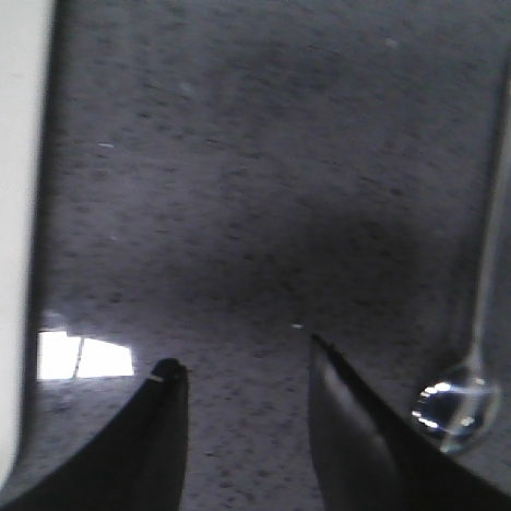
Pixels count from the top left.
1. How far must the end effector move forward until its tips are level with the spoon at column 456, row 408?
~3.8 inches
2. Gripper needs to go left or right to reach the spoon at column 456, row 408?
right
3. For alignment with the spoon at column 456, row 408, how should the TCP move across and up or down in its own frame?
right: 3.5 inches, down: 2.9 inches
